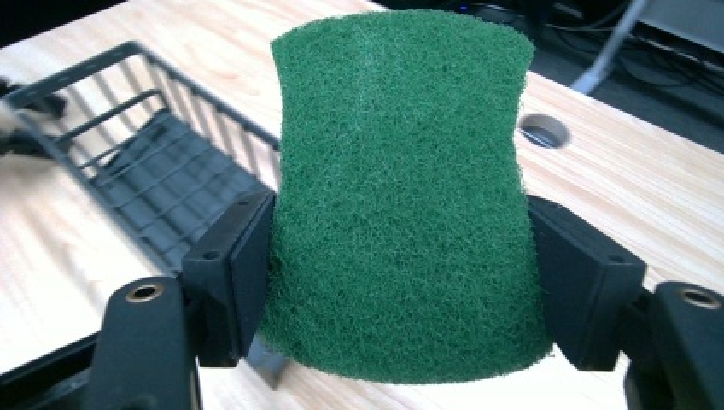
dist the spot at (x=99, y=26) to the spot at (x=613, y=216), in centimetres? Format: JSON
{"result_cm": 60.9}

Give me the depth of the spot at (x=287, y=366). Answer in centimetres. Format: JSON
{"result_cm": 23.8}

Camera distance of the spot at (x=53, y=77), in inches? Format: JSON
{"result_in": 9.5}

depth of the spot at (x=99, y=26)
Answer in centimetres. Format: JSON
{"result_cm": 46.0}

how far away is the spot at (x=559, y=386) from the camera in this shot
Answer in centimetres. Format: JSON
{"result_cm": 23.6}

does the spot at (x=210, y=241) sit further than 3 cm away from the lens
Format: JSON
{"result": true}

